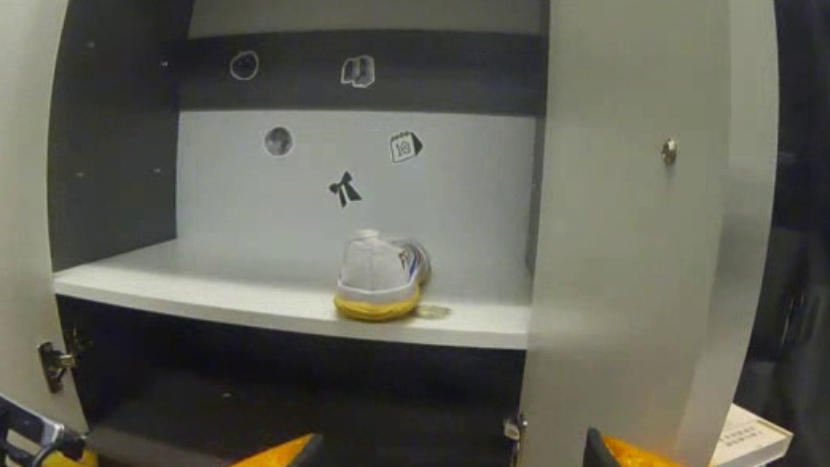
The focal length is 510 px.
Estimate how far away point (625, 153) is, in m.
0.185
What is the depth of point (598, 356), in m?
0.202
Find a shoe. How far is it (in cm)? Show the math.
Pixel: (383, 270)
Edge pixels: (341, 269), (420, 288)
Apparent span = sqrt((420 - 341)^2 + (288 - 269)^2) = 81 px
True span ≈ 6.4 cm
Depth = focal length * true span / apparent span = 510 * 6.4 / 81 = 40.3 cm
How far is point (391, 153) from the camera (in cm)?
63.7
